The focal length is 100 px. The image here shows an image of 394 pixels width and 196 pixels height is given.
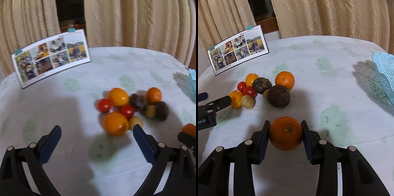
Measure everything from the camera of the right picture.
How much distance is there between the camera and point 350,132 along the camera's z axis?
122 mm

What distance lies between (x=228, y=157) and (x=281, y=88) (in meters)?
0.129

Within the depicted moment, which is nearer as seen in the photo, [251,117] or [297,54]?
[251,117]

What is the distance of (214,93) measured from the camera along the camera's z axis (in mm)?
252

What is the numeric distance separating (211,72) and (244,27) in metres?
0.382

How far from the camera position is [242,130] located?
0.149m

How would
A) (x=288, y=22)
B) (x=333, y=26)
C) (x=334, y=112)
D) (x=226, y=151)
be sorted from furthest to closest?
(x=288, y=22) → (x=333, y=26) → (x=334, y=112) → (x=226, y=151)

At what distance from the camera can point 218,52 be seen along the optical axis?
1.067ft

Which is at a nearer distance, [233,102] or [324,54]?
[233,102]

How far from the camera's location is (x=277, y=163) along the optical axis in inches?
4.29

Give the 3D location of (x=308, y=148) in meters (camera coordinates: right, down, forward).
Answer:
(0.012, 0.044, 0.079)

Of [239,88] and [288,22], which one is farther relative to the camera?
[288,22]

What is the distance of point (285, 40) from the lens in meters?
0.427

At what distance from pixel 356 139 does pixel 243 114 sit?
7.80 inches

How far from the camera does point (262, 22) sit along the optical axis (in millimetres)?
578

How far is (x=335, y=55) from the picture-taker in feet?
0.930

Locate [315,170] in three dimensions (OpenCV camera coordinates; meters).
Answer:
(0.026, 0.087, 0.097)

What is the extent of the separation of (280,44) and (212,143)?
464mm

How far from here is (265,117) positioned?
16.3 centimetres

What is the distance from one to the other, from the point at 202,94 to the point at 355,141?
1.010 ft

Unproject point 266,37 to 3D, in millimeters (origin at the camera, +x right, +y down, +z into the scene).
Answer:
(-226, -487, 678)

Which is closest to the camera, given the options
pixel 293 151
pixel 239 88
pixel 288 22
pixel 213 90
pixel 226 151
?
pixel 226 151

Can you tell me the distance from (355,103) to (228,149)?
189 millimetres
